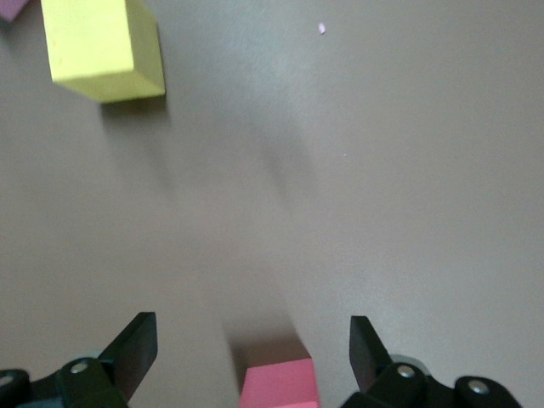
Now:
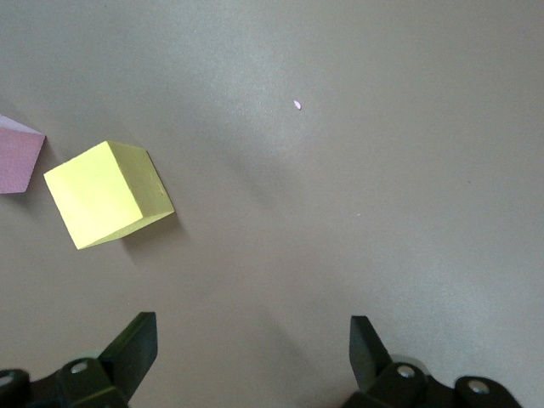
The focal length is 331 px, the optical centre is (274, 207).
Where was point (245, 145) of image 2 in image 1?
[257, 50]
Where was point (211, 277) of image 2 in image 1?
[179, 171]
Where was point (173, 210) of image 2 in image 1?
[164, 89]
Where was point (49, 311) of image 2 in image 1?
out of view
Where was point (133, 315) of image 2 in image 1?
[86, 186]
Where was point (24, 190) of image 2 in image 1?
[12, 17]
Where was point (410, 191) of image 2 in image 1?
[399, 147]
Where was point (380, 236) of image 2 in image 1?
[358, 182]
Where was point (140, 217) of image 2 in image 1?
[131, 67]
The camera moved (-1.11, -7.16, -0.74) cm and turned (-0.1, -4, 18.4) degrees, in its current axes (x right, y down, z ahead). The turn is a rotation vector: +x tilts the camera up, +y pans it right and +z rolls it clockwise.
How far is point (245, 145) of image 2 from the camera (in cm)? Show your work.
Match in image 1: (257, 50)
Lens distortion: small
Corrected for the turn = (257, 50) rotated by (0.1, 4, -18.4) degrees = (231, 60)
Shift in y = 60 − 145 = -85 px
Pixels from centre = 60 − 207 = -147 px
Depth = (focal length × move down − pixels from centre × move ahead) ÷ shift = (331 × (-7.16) − (-147) × (-0.74)) ÷ (-85) = (-2369.96 − 108.78) ÷ (-85) = -2478.74 ÷ (-85) = 29.2 cm
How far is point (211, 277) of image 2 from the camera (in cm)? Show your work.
Match in image 1: (179, 171)
Lens distortion: small
Corrected for the turn = (179, 171) rotated by (0.1, 4, -18.4) degrees = (197, 199)
Shift in y = 199 − 277 = -78 px
Pixels from centre = 199 − 207 = -8 px
Depth = (focal length × move down − pixels from centre × move ahead) ÷ shift = (331 × (-7.16) − (-8) × (-0.74)) ÷ (-78) = (-2369.96 − 5.92) ÷ (-78) = -2375.88 ÷ (-78) = 30.5 cm
